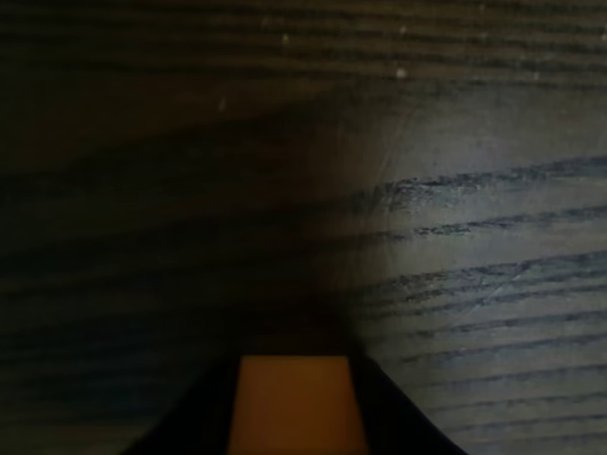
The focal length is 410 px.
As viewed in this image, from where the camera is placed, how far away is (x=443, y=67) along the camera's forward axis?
0.246 ft

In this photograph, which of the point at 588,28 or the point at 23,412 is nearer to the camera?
the point at 588,28

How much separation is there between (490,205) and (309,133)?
4.0 centimetres

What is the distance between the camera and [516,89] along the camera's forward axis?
77 mm

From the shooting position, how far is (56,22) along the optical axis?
68mm

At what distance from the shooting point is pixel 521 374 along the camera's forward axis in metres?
0.100

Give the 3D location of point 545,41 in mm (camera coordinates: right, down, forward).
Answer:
(43, -33, 74)

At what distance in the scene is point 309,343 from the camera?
9.3 centimetres

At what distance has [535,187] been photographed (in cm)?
8.4

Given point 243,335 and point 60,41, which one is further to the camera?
point 243,335

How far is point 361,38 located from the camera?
0.072m

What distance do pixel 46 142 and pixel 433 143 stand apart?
73mm

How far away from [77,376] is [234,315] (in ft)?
0.133

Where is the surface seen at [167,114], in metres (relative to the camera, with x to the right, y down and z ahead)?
(-0.025, -0.021, 0.075)

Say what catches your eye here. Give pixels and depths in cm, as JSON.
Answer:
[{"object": "orange cube", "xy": [299, 407], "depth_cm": 7.7}]

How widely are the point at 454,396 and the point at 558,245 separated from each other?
0.043 m

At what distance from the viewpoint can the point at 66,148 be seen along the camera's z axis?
0.248 ft
